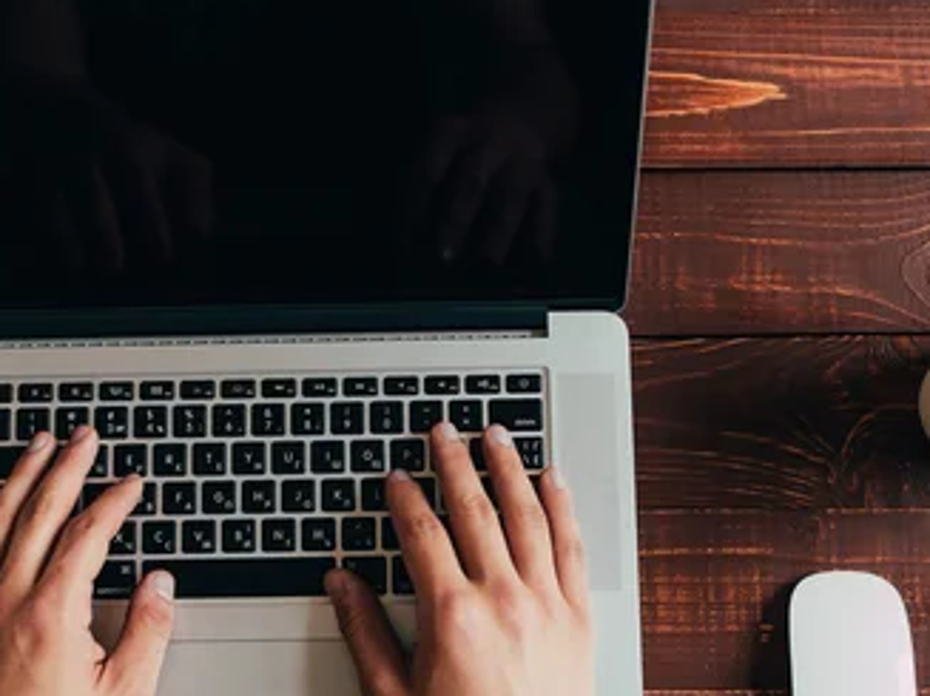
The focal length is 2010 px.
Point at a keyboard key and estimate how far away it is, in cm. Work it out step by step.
Position in the image: (248, 578)
Opposite edges: (146, 566), (322, 578)
Span in pixels = √((322 − 146)² + (578 − 566)²) = 176 px
Physical span ≈ 8.2 cm
Depth = focal length × physical span / span in pixels = 2010 × 8.2 / 176 = 93.6 cm
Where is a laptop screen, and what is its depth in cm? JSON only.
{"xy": [234, 98], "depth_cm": 86.0}
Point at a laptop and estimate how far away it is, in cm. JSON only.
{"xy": [240, 291], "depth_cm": 94.0}
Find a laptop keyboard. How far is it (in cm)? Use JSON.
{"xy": [260, 467], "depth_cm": 94.5}
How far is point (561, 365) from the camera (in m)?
0.950
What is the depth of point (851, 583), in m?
0.951
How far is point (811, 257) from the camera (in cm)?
99.0
